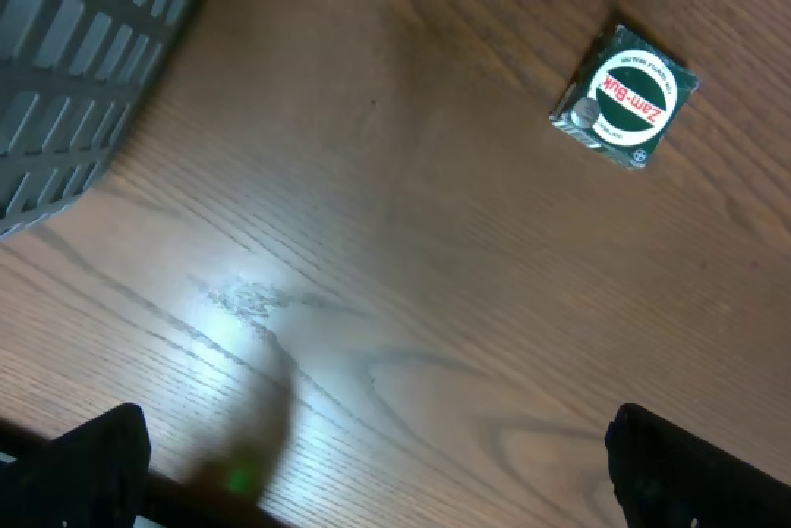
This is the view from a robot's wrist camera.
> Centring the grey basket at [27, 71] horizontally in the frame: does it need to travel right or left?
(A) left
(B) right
B
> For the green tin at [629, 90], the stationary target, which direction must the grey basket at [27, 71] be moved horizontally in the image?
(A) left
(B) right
B
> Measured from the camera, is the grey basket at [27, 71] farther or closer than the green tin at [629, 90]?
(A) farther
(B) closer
B
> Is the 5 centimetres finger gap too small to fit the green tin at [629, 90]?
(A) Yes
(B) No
A
